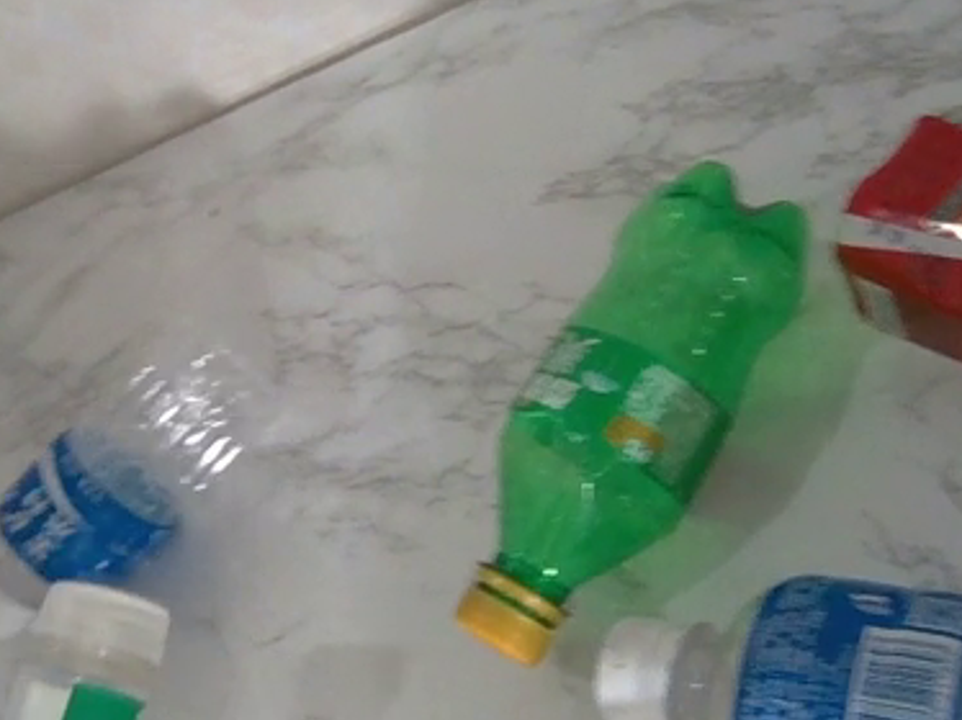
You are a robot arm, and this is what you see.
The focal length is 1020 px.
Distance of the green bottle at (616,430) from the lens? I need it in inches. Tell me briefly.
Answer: About 11.2 inches.
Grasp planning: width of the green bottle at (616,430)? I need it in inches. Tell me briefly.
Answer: Roughly 2.2 inches.
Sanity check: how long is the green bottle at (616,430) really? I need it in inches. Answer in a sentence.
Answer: I'd put the green bottle at (616,430) at 5.9 inches.
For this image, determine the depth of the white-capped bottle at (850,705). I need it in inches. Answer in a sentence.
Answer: It's about 8.1 inches away.
